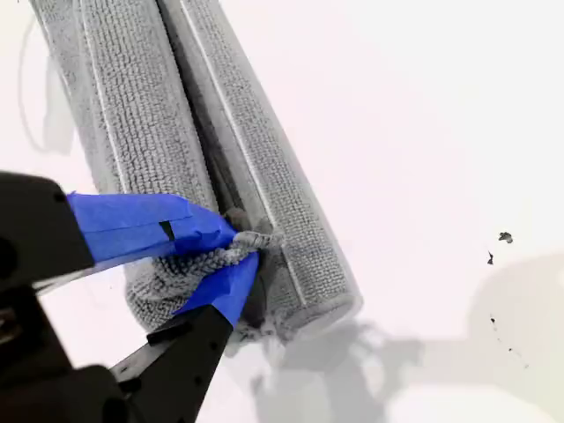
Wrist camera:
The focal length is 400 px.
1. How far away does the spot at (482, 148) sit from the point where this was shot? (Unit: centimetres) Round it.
Roughly 11 cm from the viewpoint.
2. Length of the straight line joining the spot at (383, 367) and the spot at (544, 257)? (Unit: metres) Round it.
Roughly 0.06 m in a straight line.
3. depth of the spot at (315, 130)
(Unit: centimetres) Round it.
14 cm, roughly.
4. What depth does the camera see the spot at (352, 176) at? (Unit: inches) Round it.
I'd estimate 5 in.
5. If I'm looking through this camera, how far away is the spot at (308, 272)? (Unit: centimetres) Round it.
It's roughly 13 cm from the lens.
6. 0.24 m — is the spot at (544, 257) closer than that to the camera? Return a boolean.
true
